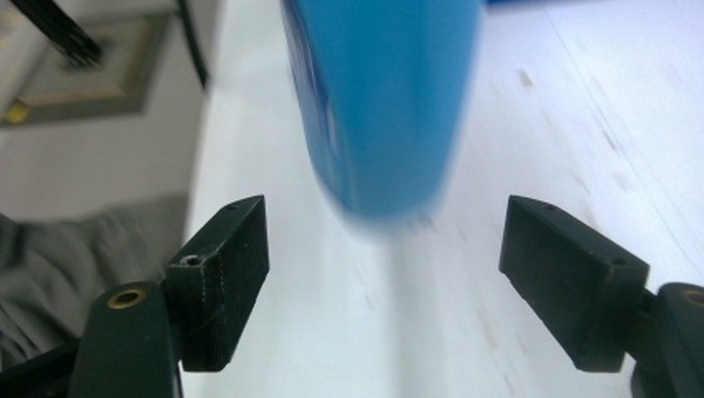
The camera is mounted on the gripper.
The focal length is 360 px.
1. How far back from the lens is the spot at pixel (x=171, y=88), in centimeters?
131.0 cm
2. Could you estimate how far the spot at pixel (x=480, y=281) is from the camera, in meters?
0.208 m
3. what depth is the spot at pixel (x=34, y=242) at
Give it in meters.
0.363 m
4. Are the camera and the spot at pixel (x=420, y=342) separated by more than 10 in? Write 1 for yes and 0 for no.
0
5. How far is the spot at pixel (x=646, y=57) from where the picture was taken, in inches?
10.6 in
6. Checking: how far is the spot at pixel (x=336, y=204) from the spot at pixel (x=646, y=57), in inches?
10.2 in
